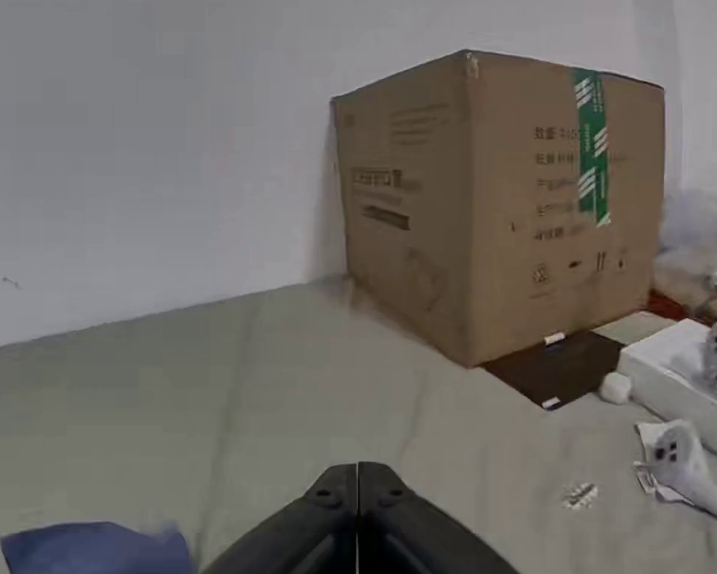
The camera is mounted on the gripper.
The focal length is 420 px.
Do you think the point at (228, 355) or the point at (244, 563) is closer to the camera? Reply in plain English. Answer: The point at (244, 563), by the look of it.
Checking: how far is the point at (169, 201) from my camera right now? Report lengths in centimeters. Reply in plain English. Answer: Estimated at 97.6 cm.
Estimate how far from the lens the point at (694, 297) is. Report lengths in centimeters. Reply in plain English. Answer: Approximately 75.8 cm.
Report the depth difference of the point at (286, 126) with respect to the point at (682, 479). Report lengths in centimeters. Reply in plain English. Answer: by 68.9 cm
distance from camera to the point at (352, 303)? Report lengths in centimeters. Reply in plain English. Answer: 98.5 cm, roughly.
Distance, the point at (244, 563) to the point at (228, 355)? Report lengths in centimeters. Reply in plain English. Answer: They're about 74.4 cm apart.
